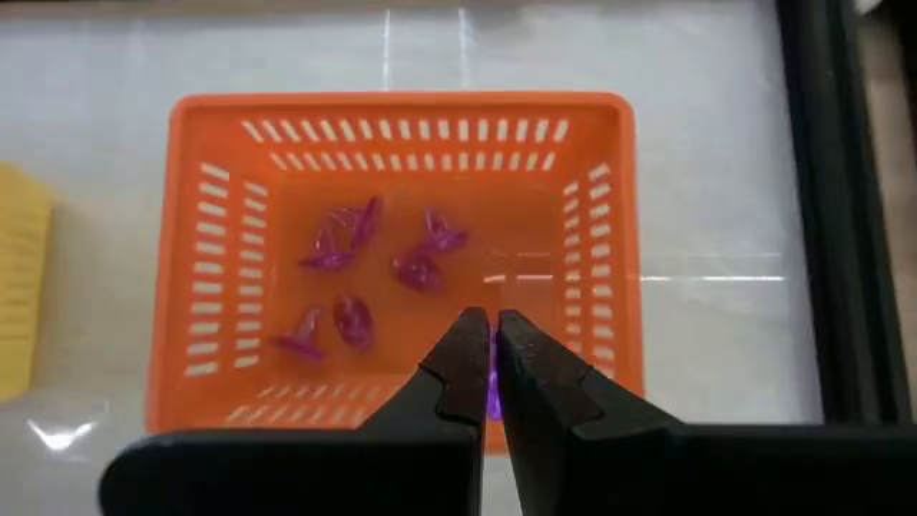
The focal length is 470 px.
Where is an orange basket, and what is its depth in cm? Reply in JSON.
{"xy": [513, 158], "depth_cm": 18.8}
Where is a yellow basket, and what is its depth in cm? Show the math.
Position in the image: (23, 194)
Edge pixels: (25, 175), (25, 390)
Apparent size = 390 − 175 = 215 px
Real size ≈ 9.2 cm
Depth = focal length × real size / apparent size = 470 × 9.2 / 215 = 20.1 cm
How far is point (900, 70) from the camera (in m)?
0.206
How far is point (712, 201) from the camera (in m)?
0.205
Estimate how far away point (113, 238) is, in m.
0.208
